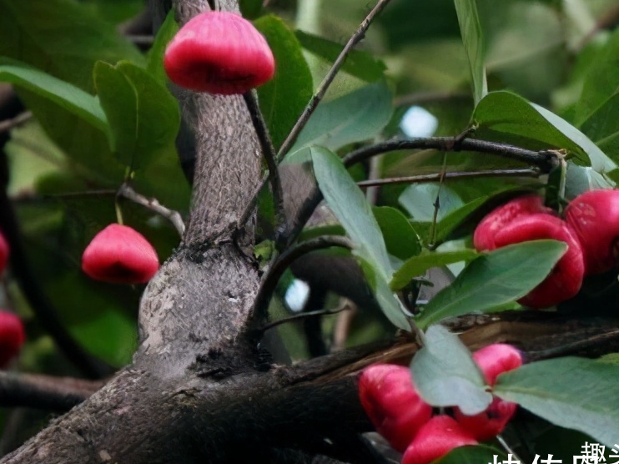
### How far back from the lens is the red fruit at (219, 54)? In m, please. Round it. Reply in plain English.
The distance between the lens and the red fruit at (219, 54) is 0.77 metres.

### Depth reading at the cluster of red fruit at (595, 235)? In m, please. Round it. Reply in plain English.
Relative to the camera, the cluster of red fruit at (595, 235) sits at a depth of 0.78 metres.

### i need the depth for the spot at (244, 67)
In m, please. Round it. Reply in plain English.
Relative to the camera, the spot at (244, 67) sits at a depth of 0.78 metres.

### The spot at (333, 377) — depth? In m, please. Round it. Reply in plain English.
The spot at (333, 377) has a depth from the camera of 0.76 metres.

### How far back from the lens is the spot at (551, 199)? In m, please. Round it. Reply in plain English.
The estimated depth of the spot at (551, 199) from the camera is 0.81 metres.

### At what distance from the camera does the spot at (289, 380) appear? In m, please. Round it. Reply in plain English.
The estimated depth of the spot at (289, 380) from the camera is 0.76 metres.

